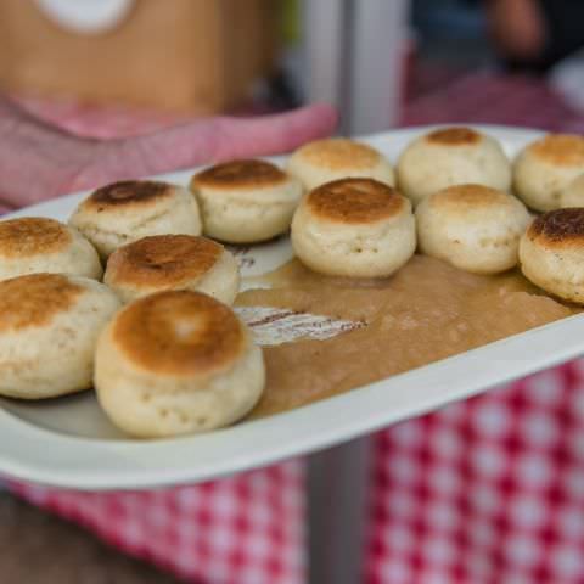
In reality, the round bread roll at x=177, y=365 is 0.05 m wide.
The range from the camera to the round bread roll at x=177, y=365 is 0.46 m.
